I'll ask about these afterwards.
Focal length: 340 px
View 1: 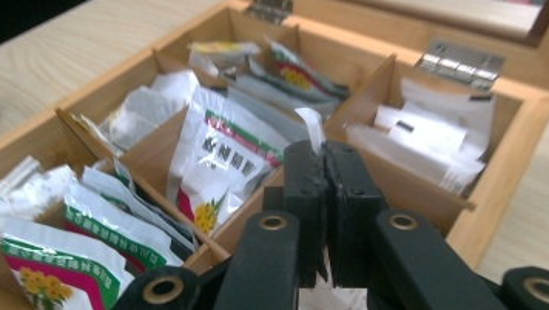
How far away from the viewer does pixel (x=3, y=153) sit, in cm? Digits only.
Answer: 18.6
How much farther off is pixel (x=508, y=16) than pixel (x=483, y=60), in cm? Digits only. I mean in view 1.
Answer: 15.1
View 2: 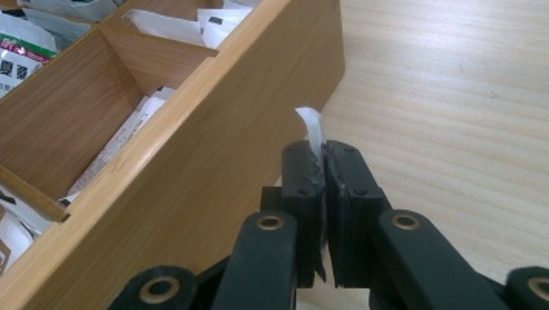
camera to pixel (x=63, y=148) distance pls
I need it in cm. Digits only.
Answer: 15.5
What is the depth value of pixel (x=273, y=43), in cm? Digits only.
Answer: 13.0
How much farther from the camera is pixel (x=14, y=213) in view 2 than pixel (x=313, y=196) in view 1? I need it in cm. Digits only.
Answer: 4.9
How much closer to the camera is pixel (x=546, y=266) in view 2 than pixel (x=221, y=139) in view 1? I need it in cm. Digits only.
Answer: 5.1
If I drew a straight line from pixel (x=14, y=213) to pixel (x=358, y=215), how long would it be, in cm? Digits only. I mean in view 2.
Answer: 12.4
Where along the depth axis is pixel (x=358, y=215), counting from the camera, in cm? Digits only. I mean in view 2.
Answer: 7.5
